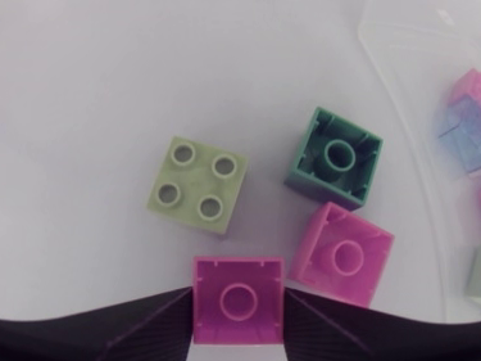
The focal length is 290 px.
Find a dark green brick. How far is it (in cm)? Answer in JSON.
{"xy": [336, 157], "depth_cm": 11.5}
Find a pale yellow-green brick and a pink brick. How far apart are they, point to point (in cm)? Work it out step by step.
Pale yellow-green brick: pixel (195, 184), depth ≈ 10.7 cm
Pink brick: pixel (341, 252), depth ≈ 10.6 cm
Offset in the image plane ≈ 6.1 cm
Depth offset = 10.7 − 10.6 = 0.1 cm
Total distance = √(offset in the image plane² + depth offset²) = √(6.1² + 0.1²) = 6.1 cm
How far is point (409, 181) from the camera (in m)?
0.13
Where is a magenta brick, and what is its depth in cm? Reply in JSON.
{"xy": [236, 298], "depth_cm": 9.2}
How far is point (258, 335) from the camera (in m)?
0.09
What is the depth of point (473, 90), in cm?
12.0
